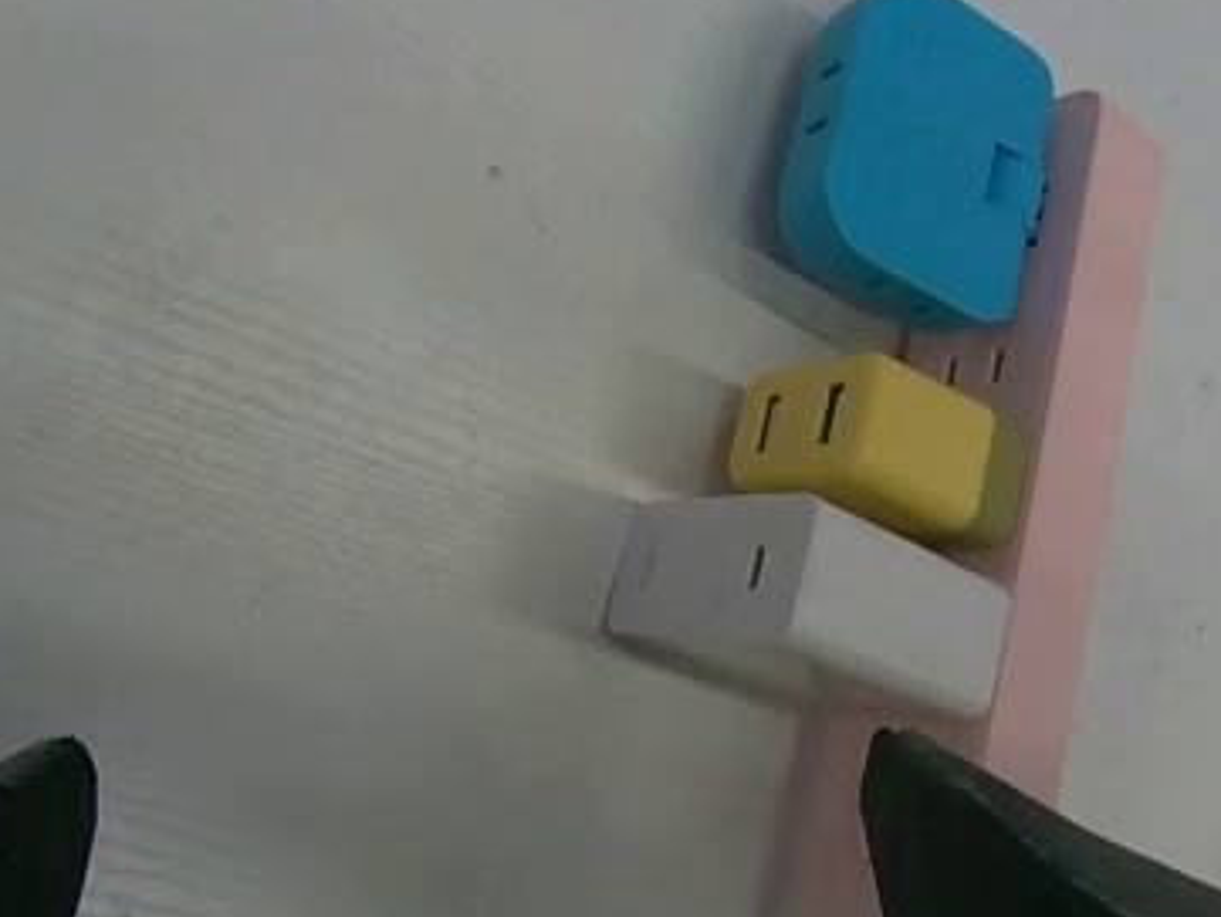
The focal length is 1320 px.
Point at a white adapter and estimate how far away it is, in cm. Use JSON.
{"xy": [728, 576], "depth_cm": 24.3}
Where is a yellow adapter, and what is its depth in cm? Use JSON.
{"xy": [874, 434], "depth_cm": 24.2}
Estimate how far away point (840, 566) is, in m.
0.23
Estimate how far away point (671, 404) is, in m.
0.28
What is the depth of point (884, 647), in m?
0.24
